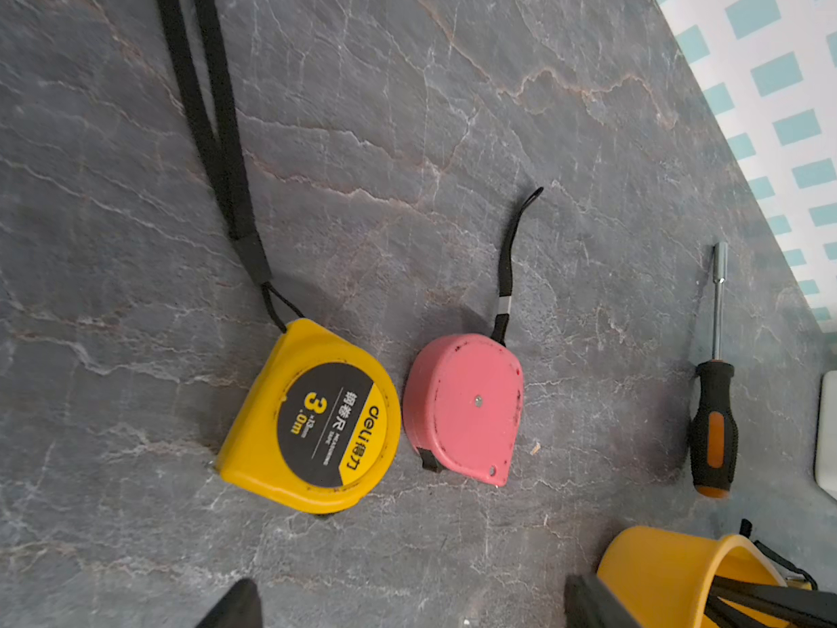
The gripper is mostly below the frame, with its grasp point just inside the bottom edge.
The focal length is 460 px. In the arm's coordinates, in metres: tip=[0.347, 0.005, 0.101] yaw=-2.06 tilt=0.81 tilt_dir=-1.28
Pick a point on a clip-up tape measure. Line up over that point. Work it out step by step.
Clip-up tape measure: pixel (310, 445)
Where the gripper would land: (265, 511)
Error right in the image ≈ 0.006 m
Error up in the image ≈ 0.025 m
Image right, in the arm's axes = (cos(yaw), sin(yaw)) = (cos(-2.06), sin(-2.06)) = (-0.470, -0.883)
Image up, in the arm's axes = (-sin(yaw), cos(yaw)) = (0.883, -0.470)
Move = error right × image right + error up × image up = 0.006 × (-0.470, -0.883) + 0.025 × (0.883, -0.470) = (0.019, -0.017) m
Goal = tip + move = (0.347, 0.005) + (0.019, -0.017) = (0.366, -0.012) m
Length of the move = √(0.019² + (-0.017)²) = 0.025 m
Lined up already (within 0.02 m)? 0.025 ≥ 0.02, so no
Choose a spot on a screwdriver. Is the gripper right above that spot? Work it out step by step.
Screwdriver: pixel (711, 434)
Where the gripper would land: (265, 511)
Error right in the image ≈ 0.326 m
Error up in the image ≈ 0.006 m
Image right, in the arm's axes = (cos(yaw), sin(yaw)) = (cos(-2.06), sin(-2.06)) = (-0.470, -0.883)
Image up, in the arm's axes = (-sin(yaw), cos(yaw)) = (0.883, -0.470)
Move = error right × image right + error up × image up = 0.326 × (-0.470, -0.883) + 0.006 × (0.883, -0.470) = (-0.148, -0.291) m
Goal = tip + move = (0.347, 0.005) + (-0.148, -0.291) = (0.199, -0.286) m
Length of the move = √((-0.148)² + (-0.291)²) = 0.326 m
Lined up (within 0.02 m)? 0.326 ≥ 0.02, so no
